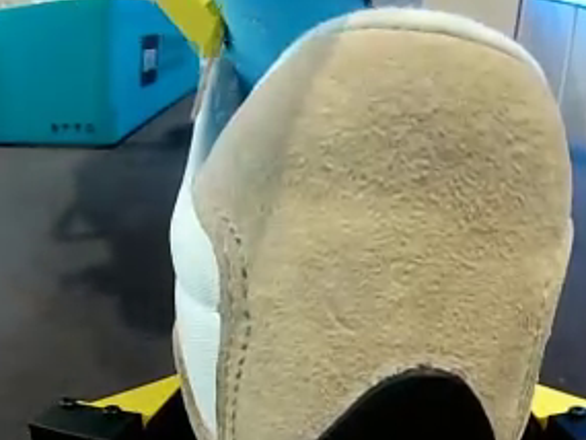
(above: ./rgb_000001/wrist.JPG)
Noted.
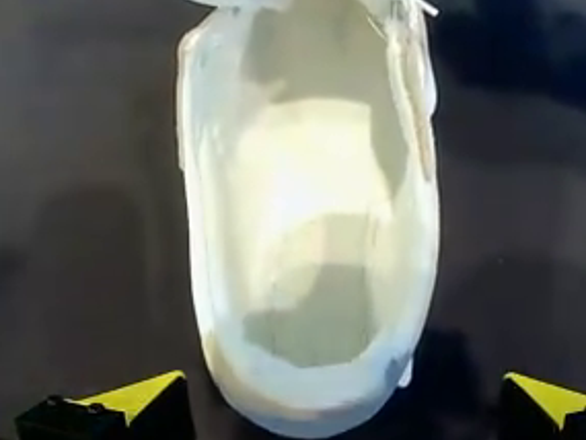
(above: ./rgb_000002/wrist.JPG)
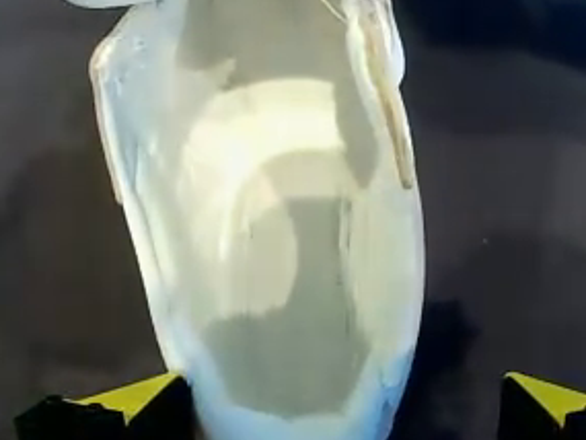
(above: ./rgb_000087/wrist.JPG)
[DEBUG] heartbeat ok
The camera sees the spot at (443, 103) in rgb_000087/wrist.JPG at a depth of 21.0 cm.
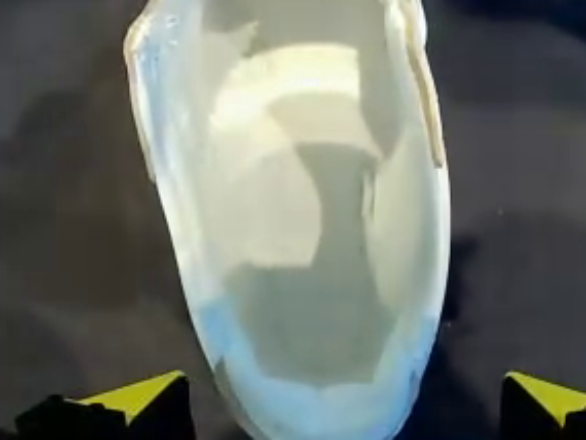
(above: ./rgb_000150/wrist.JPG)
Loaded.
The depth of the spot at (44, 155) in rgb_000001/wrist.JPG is 35.8 cm.
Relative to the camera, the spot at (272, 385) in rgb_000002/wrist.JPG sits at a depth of 10.5 cm.
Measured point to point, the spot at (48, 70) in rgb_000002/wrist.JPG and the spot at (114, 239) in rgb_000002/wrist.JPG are 15.0 cm apart.
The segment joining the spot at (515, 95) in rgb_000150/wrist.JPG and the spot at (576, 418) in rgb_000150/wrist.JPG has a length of 18.7 cm.
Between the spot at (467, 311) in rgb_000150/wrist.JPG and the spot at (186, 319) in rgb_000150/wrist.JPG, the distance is 14.4 cm.
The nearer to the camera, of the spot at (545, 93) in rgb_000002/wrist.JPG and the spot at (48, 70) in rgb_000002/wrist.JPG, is the spot at (545, 93) in rgb_000002/wrist.JPG.
